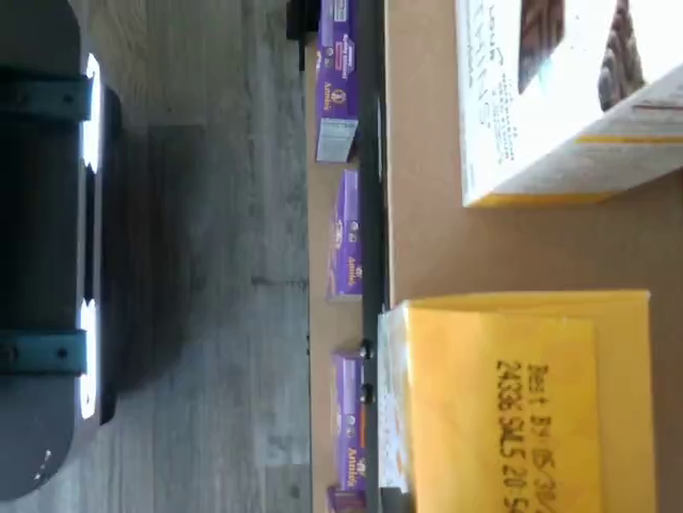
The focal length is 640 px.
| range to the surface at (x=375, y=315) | 28.8 cm. |
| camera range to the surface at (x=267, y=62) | 101.0 cm. |
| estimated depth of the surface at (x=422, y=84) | 26.0 cm. |
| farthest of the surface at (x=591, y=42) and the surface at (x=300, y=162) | The surface at (x=300, y=162). |
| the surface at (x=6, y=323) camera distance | 60.5 cm. |
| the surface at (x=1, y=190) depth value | 61.5 cm. |
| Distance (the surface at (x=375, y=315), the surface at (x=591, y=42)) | 16.4 cm. |
